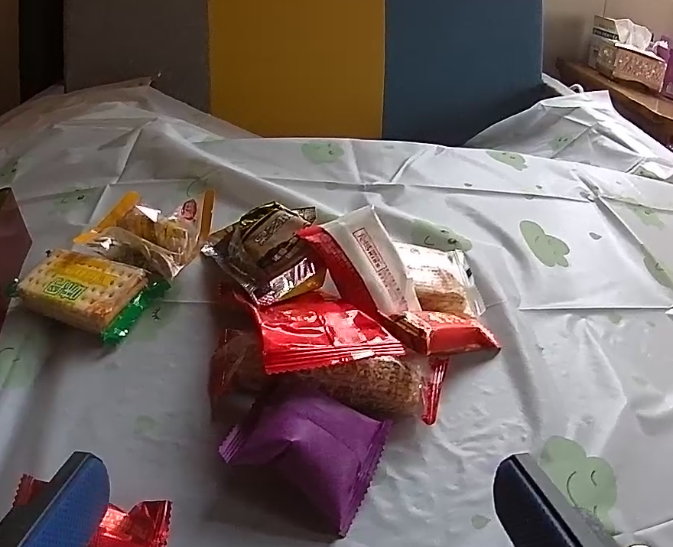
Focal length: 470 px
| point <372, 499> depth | 18.2 cm |
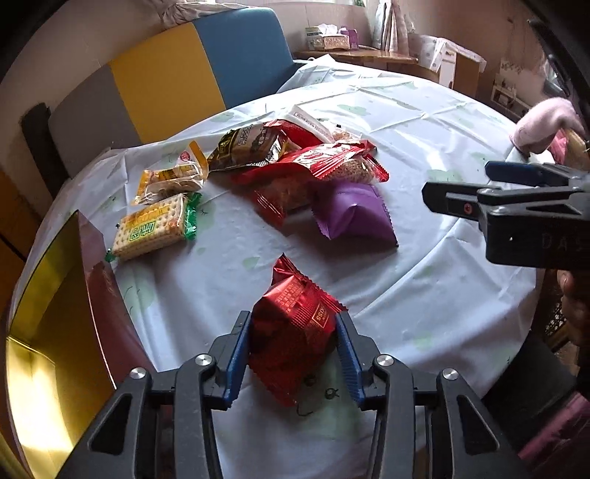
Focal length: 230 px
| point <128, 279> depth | 17.1 cm |
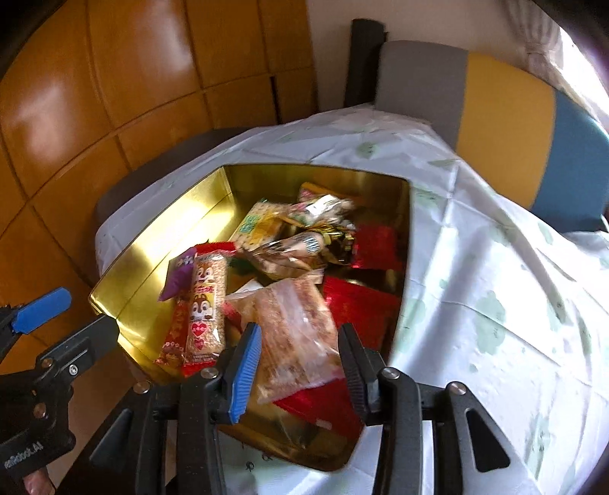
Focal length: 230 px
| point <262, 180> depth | 31.6 cm |
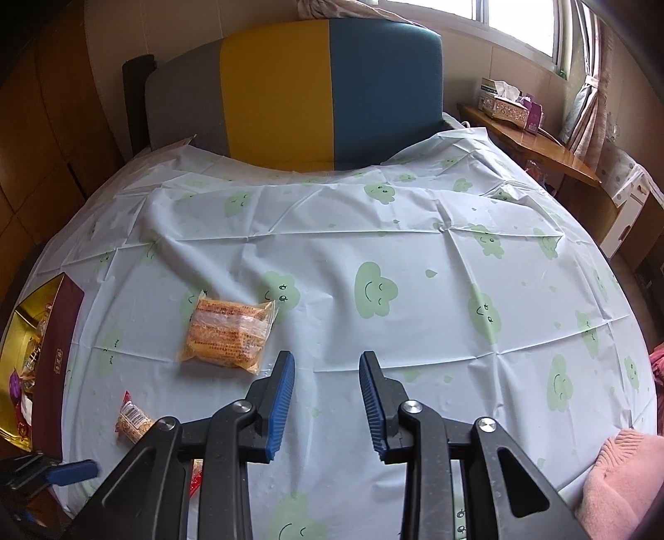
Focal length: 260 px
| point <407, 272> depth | 25.9 cm |
